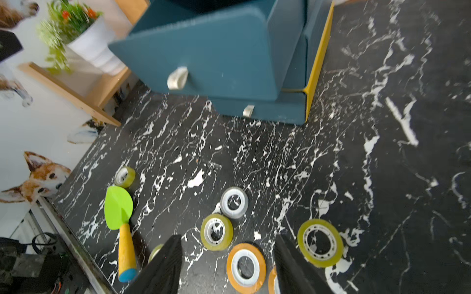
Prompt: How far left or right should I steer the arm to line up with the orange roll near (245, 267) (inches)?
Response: Right by 0.9 inches.

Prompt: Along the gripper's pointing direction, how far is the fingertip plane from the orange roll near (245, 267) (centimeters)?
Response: 7.4 centimeters.

